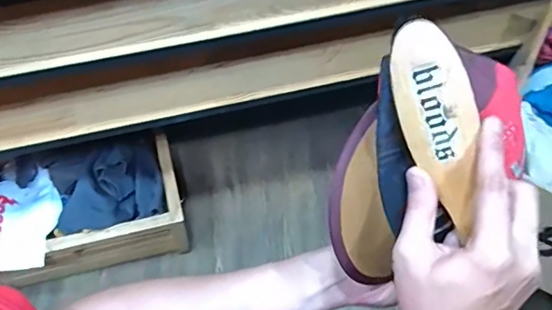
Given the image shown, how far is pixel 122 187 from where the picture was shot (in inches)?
52.05

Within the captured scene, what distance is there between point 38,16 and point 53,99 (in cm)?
22.6

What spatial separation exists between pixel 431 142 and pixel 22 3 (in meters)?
0.870

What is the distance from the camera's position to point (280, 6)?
97.1 centimetres

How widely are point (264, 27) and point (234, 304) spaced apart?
0.647 metres

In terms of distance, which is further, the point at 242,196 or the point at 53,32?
the point at 242,196

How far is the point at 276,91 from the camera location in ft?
3.781

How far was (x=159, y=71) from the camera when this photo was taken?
110.1 centimetres

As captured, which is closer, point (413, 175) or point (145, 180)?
point (413, 175)

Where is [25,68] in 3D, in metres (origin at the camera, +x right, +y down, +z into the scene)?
(-0.461, -0.159, 0.853)

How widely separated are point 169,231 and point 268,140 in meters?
0.562

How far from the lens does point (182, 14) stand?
927mm

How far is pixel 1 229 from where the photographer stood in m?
1.284

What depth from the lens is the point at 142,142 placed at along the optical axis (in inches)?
54.67

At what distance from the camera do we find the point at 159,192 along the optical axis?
134.7cm

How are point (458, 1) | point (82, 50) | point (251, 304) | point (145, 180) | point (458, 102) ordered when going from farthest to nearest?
1. point (145, 180)
2. point (458, 1)
3. point (82, 50)
4. point (251, 304)
5. point (458, 102)

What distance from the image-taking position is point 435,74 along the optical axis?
32.9 centimetres

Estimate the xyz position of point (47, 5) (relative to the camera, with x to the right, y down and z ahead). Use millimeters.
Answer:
(-450, -296, 917)

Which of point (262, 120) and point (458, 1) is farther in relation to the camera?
point (262, 120)

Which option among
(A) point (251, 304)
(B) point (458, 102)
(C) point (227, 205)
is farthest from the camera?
(C) point (227, 205)

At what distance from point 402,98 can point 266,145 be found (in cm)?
144.5

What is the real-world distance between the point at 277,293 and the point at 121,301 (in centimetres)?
13.9

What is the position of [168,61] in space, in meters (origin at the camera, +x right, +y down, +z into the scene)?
(-0.245, -0.212, 1.083)
